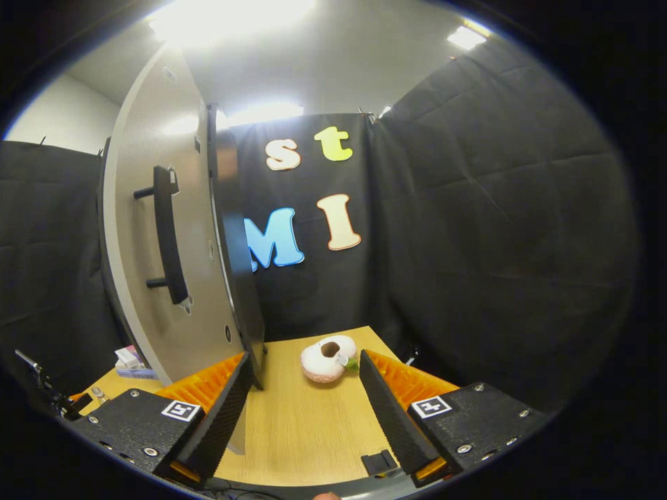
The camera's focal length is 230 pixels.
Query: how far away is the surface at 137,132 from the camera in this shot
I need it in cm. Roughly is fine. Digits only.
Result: 12
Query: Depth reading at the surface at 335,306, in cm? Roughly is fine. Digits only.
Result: 98
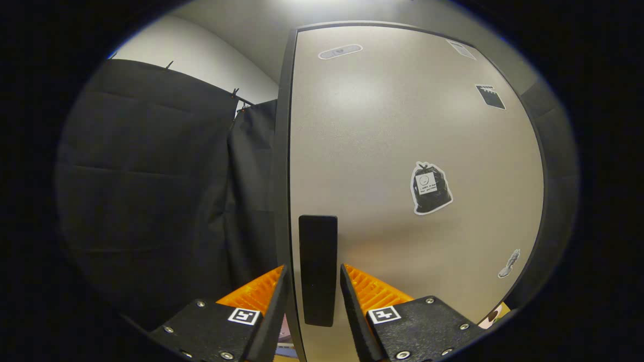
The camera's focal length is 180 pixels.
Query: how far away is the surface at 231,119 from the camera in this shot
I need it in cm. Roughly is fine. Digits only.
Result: 99
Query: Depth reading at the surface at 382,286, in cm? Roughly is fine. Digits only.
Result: 9
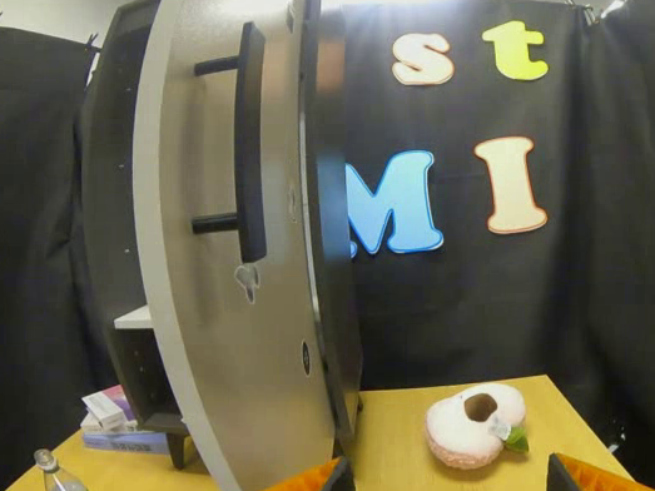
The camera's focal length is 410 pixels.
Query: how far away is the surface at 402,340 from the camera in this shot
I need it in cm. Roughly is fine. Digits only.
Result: 97
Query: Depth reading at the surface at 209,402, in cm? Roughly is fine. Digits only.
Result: 19
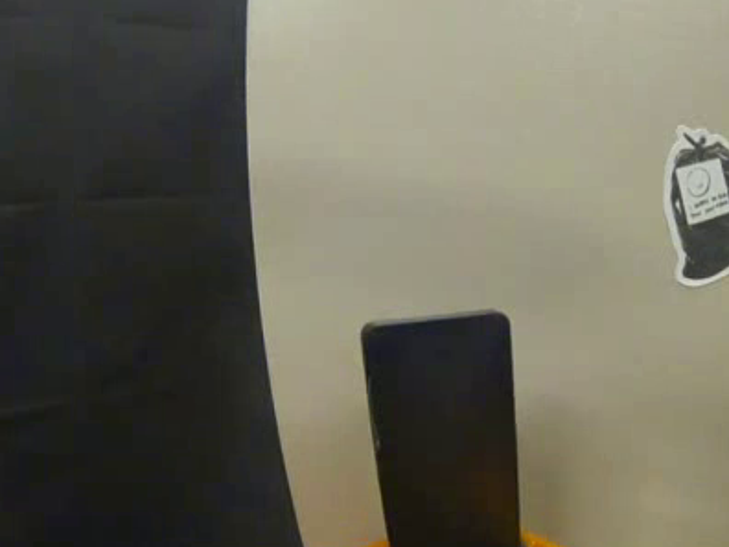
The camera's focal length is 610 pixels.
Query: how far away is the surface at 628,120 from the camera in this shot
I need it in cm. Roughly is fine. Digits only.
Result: 14
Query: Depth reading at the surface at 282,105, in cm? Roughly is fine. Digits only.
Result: 15
